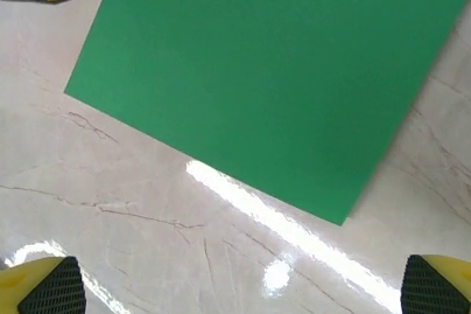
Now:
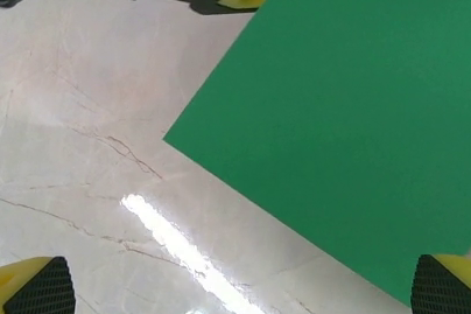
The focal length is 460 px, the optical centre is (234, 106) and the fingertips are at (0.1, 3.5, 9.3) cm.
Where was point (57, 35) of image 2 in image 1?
[12, 29]
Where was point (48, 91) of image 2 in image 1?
[15, 82]
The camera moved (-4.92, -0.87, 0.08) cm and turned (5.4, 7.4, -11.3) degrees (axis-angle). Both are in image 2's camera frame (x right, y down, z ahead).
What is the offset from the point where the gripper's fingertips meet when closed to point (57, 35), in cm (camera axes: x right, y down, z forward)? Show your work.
Same point in image 1: (12, 29)
Lens distortion: small
Without the rotation = (12, 29) rotated by (-5.4, -7.4, 11.3) degrees = (-45, 19)
Shift in x = -45 - 57 = -102 px
Pixels from centre = -45 - 234 = -279 px
Depth = (focal length · move right - pixels from centre · move ahead) / shift = (460 · (-4.92) - (-279) · 0.08) / (-102) = (-2263.2 - (-22.32)) / (-102) = -2240.88 / (-102) = 22.0 cm
Right of the camera = (x - centre x) · depth / focal length = (57 - 234) · 22.0 / 460 = -8.5 cm
Down from the camera = (y - centre y) · depth / focal length = (35 - 106) · 22.0 / 460 = -3.4 cm
From the fingertips = (right, down, depth) - fingertips = (-8.5, -3.4, 22.0) - (0.1, 3.5, 9.3) = (-8.6, -6.9, 12.7) cm
Between the fingers? no
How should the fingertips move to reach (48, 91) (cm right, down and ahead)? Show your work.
Same point in image 1: (15, 82)
Lens distortion: small
Without the rotation = (15, 82) rotated by (-5.4, -7.4, 11.3) degrees = (-56, 74)
Shift in x = -56 - 48 = -104 px
Pixels from centre = -56 - 234 = -290 px
Depth = (focal length · move right - pixels from centre · move ahead) / shift = (460 · (-4.92) - (-290) · 0.08) / (-104) = (-2263.2 - (-23.2)) / (-104) = -2240 / (-104) = 21.5 cm
Right of the camera = (x - centre x) · depth / focal length = (48 - 234) · 21.5 / 460 = -8.7 cm
Down from the camera = (y - centre y) · depth / focal length = (91 - 106) · 21.5 / 460 = -0.7 cm
From the fingertips = (right, down, depth) - fingertips = (-8.7, -0.7, 21.5) - (0.1, 3.5, 9.3) = (-8.8, -4.2, 12.2) cm
Between the fingers? no
